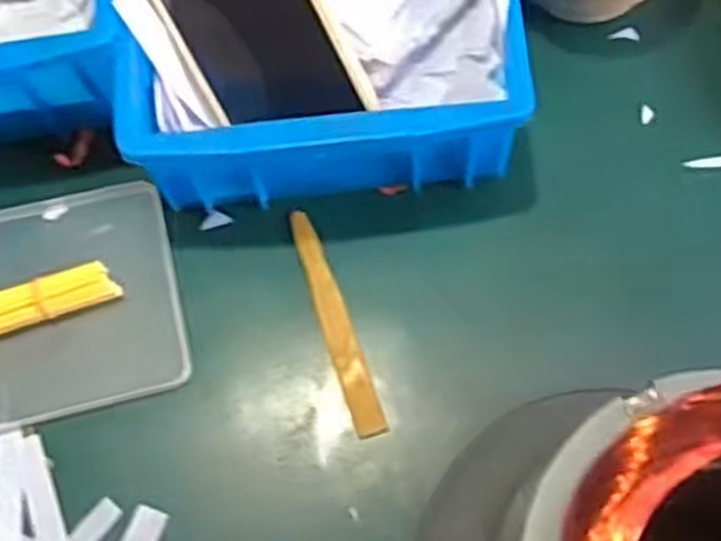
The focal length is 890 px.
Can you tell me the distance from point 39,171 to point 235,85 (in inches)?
5.88

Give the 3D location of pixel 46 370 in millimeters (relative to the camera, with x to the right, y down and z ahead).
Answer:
(-162, 53, 478)

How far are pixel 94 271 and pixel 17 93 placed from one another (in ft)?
0.319

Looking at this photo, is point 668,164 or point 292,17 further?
point 668,164

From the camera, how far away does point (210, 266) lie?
497 millimetres

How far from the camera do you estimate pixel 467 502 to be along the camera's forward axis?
439mm

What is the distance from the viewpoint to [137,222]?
50.7cm

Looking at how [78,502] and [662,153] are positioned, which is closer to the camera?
[78,502]

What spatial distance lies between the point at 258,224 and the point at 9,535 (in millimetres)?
202

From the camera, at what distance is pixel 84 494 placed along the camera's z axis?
457mm

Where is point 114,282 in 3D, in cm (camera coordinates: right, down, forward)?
(-12.8, 0.7, 48.4)

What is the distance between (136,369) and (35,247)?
91mm

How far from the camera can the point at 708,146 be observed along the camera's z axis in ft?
1.664

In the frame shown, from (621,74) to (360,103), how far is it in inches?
6.71

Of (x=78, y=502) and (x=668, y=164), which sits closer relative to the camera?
(x=78, y=502)

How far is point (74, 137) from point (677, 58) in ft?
1.168

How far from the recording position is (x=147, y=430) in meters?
0.469

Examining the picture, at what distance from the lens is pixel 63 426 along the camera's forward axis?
1.542 ft

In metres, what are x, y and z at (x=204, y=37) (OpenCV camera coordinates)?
(-0.078, -0.118, 0.470)

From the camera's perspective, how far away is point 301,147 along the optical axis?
0.462 metres

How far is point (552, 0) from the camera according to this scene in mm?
531
